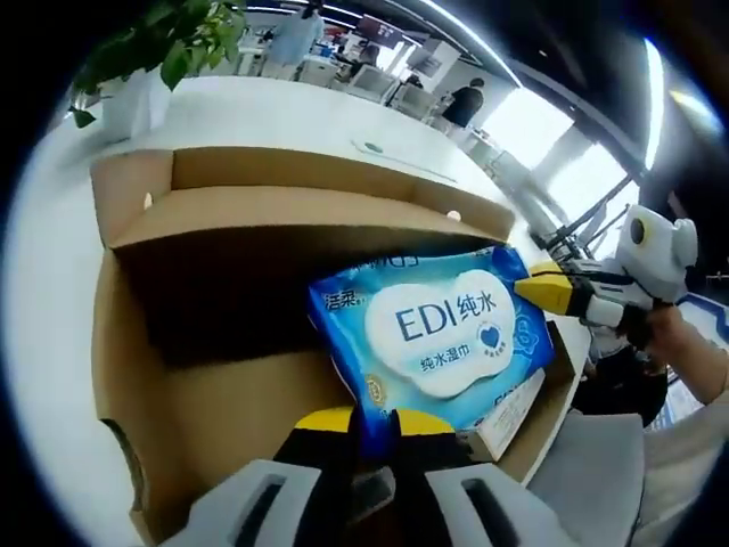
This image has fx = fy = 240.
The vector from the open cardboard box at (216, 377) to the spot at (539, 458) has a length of 14in.
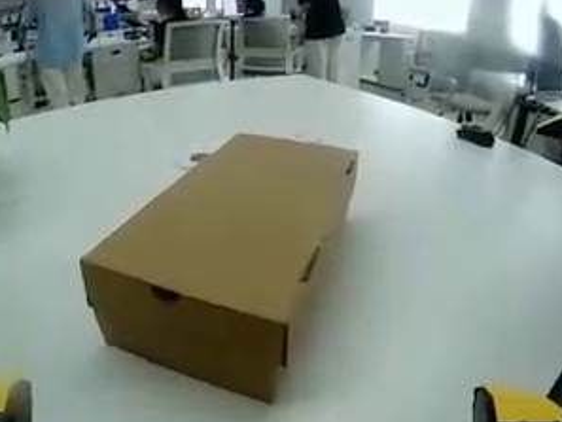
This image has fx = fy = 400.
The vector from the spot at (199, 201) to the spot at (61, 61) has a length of 104in.
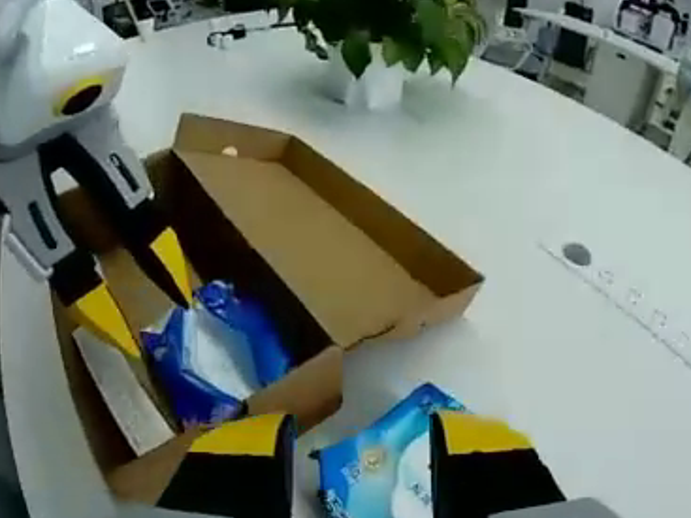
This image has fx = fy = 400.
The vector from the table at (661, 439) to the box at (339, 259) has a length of 13in.
